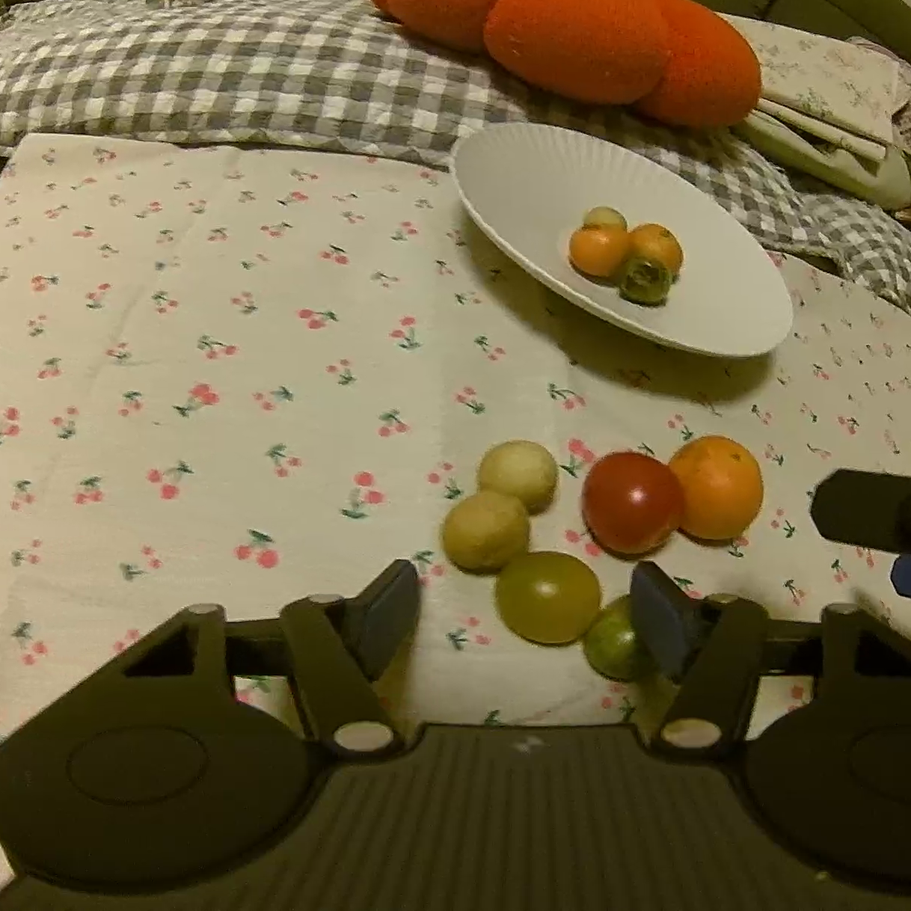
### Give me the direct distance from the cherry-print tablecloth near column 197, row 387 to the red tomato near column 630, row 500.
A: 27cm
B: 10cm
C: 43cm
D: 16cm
D

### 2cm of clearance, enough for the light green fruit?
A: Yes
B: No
B

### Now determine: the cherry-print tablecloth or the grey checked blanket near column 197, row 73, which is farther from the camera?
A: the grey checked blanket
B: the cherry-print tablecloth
A

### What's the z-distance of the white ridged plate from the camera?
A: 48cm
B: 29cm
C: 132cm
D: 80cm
B

